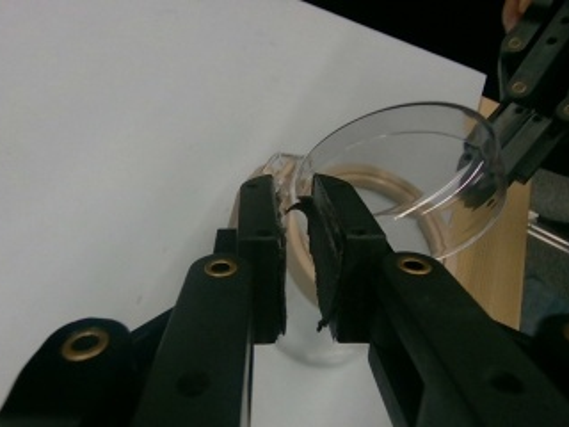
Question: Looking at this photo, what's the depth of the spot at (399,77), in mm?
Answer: 405mm or so.

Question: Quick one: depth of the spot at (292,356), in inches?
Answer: Depth: 9.1in.

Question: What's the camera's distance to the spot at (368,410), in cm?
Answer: 22.5cm or so.

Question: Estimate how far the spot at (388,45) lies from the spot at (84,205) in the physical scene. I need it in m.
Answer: 0.359m or so.

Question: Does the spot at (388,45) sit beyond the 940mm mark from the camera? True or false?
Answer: false

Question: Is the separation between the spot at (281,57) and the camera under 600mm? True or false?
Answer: true

